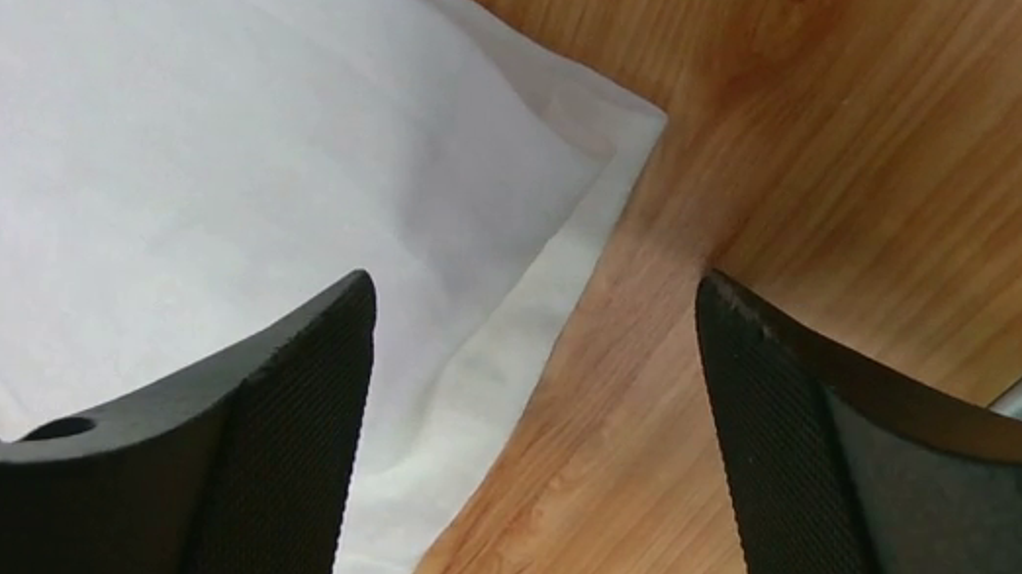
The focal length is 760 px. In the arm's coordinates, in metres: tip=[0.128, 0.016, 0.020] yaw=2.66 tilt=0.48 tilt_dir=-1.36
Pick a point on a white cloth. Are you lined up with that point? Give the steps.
White cloth: pixel (206, 100)
Spot straight below the gripper: (556, 265)
Offset right in the picture: about -0.081 m
Offset up in the picture: about 0.028 m
Picture right, in the arm's axes = (cos(yaw), sin(yaw)) = (cos(2.66), sin(2.66)) = (-0.886, 0.463)
Picture up, in the arm's axes = (-sin(yaw), cos(yaw)) = (-0.463, -0.886)
Move = offset right * picture right + offset up * picture up = -0.081 * (-0.886, 0.463) + 0.028 * (-0.463, -0.886) = (0.059, -0.062) m
New position = tip + move = (0.128, 0.016) + (0.059, -0.062) = (0.187, -0.046) m
Length of the move = sqrt(0.059^2 + (-0.062)^2) = 0.086 m
Lined up (within 0.02 m)? 0.086 >= 0.02, so no
